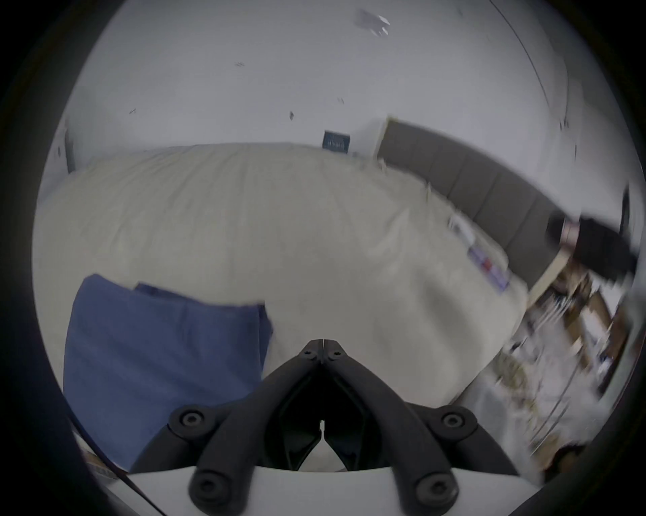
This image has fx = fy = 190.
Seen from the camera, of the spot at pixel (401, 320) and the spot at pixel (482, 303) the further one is the spot at pixel (482, 303).
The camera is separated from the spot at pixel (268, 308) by 21 centimetres.
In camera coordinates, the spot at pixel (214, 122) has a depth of 75 centimetres.
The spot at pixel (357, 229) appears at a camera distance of 39 centimetres.
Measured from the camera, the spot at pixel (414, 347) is 23 centimetres away.
